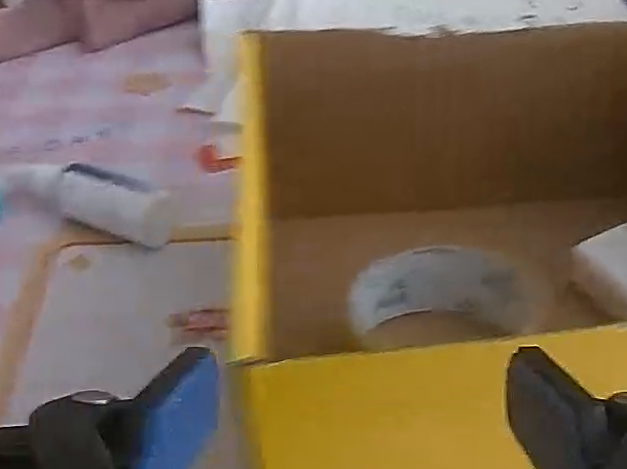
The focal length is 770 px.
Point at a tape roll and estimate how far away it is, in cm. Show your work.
Location: (465, 282)
Edge pixels: (348, 298), (523, 287)
Size in the image = sqrt((523 - 348)^2 + (298 - 287)^2) = 175 px
True size ≈ 7.8 cm
Distance = focal length * true size / size in the image = 770 * 7.8 / 175 = 34.3 cm
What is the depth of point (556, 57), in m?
0.393
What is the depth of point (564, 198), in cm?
44.7
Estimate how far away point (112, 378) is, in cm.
34.0
